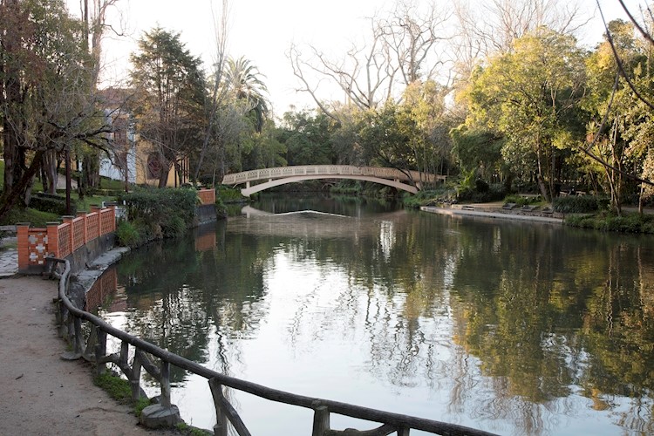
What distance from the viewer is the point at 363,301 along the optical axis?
1232 cm

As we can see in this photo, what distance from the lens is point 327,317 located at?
436 inches

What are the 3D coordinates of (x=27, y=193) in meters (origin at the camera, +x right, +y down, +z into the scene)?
(-9.54, -0.79, 19.92)

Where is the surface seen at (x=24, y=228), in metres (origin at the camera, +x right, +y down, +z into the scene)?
(-5.52, 0.20, 11.42)

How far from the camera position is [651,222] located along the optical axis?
78.7 ft

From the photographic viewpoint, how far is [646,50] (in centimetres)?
2330

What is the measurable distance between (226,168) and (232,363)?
39.0m

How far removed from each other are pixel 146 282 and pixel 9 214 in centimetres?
691

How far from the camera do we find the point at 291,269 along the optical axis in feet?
53.7

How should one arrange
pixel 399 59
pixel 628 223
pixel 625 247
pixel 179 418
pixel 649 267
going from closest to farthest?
pixel 179 418
pixel 649 267
pixel 625 247
pixel 628 223
pixel 399 59

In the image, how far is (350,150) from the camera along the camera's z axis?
189 ft

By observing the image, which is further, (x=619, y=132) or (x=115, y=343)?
(x=619, y=132)

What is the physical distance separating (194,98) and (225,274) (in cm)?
2043

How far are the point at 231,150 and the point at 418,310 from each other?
35.0m

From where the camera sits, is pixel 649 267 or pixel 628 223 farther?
pixel 628 223

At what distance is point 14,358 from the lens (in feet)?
22.1

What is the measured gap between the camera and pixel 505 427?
21.4 feet

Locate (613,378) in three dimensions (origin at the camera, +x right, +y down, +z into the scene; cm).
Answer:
(360, 202, 786)

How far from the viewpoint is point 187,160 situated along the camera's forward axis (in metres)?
40.2

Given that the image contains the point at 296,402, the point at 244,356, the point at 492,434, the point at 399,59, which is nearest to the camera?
the point at 492,434

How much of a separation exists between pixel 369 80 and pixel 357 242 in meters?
35.1

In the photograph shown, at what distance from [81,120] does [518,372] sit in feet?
36.6

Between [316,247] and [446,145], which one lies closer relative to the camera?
[316,247]
